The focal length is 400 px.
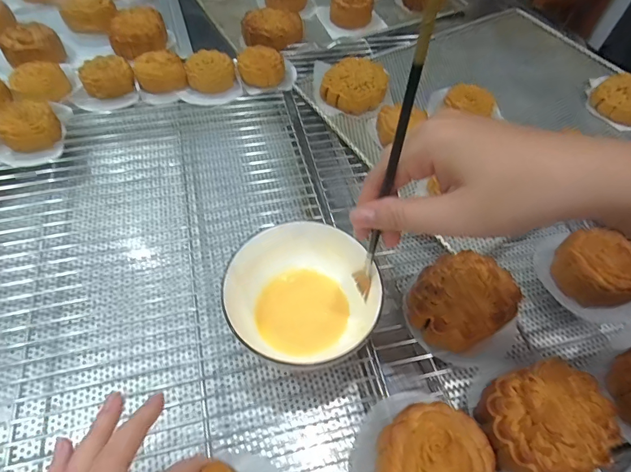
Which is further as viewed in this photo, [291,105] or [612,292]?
[291,105]

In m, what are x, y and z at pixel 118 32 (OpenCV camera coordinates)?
(-0.276, -0.286, 0.555)

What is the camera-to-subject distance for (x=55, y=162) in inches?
16.66

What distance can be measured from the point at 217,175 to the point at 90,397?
254 mm

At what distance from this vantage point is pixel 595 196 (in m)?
0.192

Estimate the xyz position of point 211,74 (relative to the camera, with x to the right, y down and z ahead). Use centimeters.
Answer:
(-13.1, -20.3, 49.6)

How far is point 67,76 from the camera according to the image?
485 millimetres

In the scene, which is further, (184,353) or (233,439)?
(184,353)

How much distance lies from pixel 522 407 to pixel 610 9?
8.309ft

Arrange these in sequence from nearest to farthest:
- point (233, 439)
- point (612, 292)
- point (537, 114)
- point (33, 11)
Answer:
point (233, 439) → point (612, 292) → point (537, 114) → point (33, 11)

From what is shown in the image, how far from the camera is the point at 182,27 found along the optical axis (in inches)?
24.29

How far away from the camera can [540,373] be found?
11.12 inches

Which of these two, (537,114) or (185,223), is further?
(537,114)

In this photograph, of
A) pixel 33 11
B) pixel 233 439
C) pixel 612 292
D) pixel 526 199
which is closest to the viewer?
pixel 526 199

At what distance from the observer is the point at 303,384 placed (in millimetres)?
329

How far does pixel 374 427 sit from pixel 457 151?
0.684ft

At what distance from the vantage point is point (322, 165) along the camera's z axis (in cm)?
44.2

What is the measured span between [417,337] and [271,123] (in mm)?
305

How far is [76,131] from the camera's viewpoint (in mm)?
447

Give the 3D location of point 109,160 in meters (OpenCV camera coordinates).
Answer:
(-0.232, -0.086, 0.447)

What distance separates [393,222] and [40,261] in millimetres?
354

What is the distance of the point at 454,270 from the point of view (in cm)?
33.0

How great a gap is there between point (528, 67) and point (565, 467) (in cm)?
54.5
